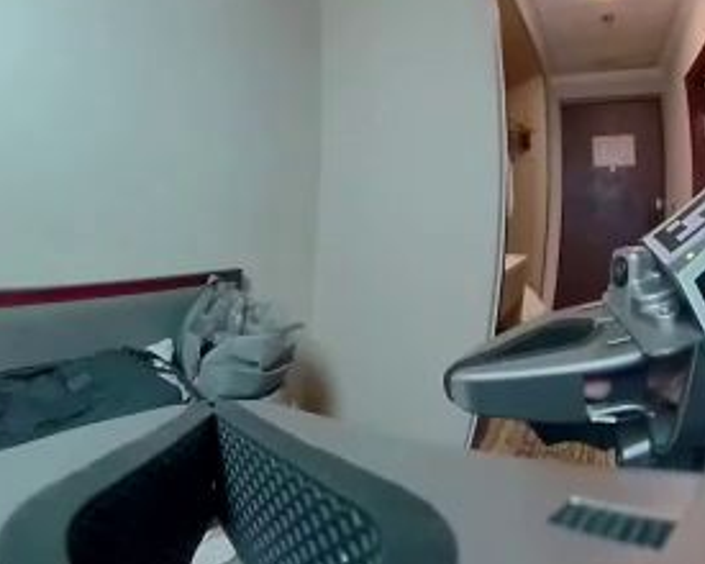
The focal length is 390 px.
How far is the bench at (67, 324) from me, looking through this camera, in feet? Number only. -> 2.3
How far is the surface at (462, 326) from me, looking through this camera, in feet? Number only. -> 4.4
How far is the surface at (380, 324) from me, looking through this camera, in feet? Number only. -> 4.8
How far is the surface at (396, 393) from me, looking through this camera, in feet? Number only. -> 4.8
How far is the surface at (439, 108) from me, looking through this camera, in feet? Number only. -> 4.1
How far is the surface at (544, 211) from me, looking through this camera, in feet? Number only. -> 8.9
